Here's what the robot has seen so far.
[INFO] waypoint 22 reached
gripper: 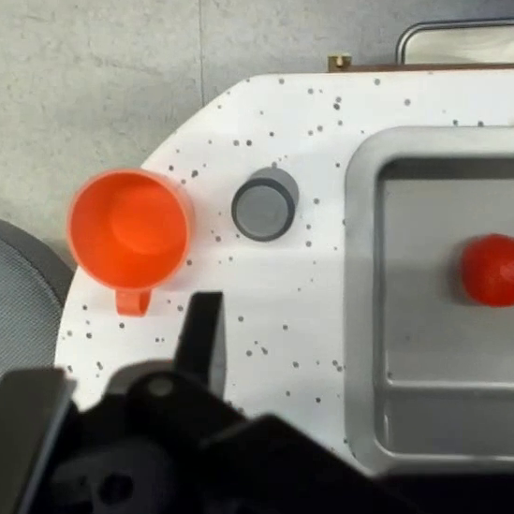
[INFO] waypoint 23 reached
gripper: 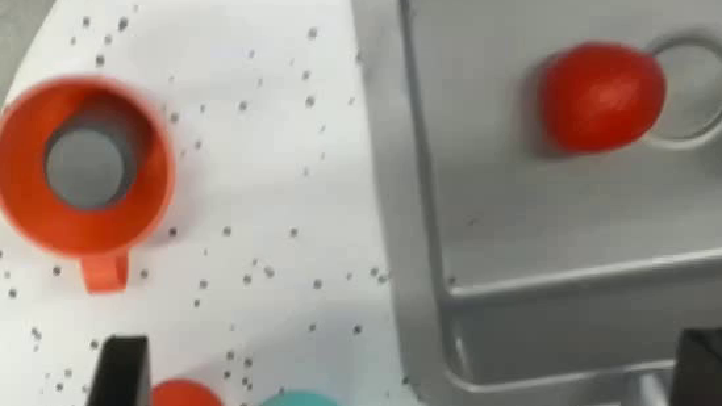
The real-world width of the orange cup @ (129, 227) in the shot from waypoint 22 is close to 2 in.
